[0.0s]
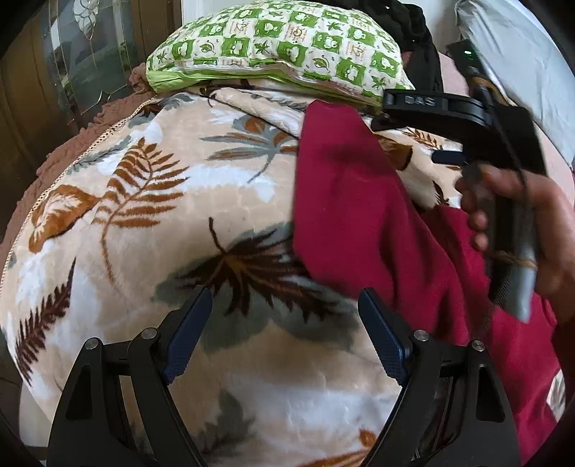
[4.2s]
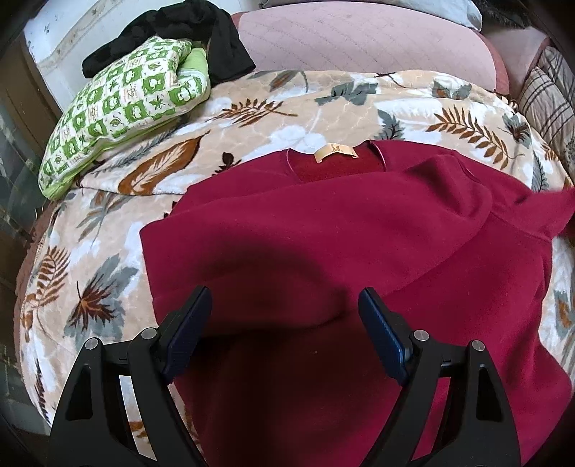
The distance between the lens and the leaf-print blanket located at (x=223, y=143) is 286 mm.
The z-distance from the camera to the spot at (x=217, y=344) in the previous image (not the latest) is 129 mm.
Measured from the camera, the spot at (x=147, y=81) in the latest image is 252 mm away.
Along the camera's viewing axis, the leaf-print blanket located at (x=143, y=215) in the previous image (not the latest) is 165 mm out.
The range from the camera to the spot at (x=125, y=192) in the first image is 166 mm.
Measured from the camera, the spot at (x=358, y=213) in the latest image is 170 mm away.
